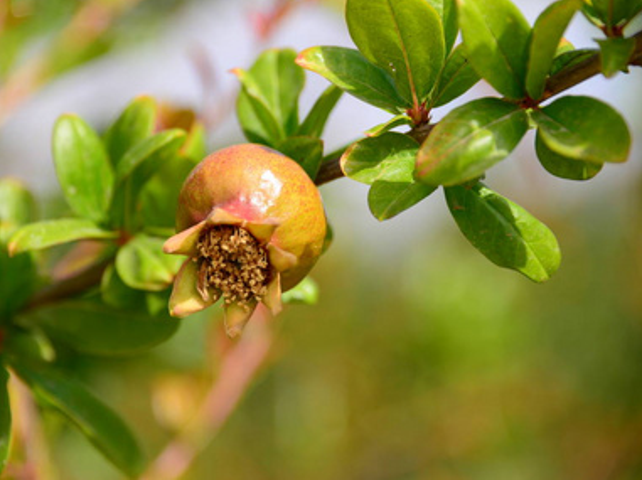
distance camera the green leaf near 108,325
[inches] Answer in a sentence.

Seen from the camera, the green leaf near 108,325 lies at a depth of 12.2 in.

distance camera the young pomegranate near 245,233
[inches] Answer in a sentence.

Seen from the camera, the young pomegranate near 245,233 lies at a depth of 9.3 in.

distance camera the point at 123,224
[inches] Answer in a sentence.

Seen from the camera, the point at 123,224 lies at a depth of 11.2 in.

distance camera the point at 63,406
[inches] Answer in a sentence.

Seen from the camera, the point at 63,406 lies at a depth of 11.4 in.

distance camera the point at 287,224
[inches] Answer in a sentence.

Seen from the camera, the point at 287,224 lies at a depth of 9.2 in.

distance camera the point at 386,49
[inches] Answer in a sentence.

Seen from the camera, the point at 386,49 lies at a depth of 9.8 in.

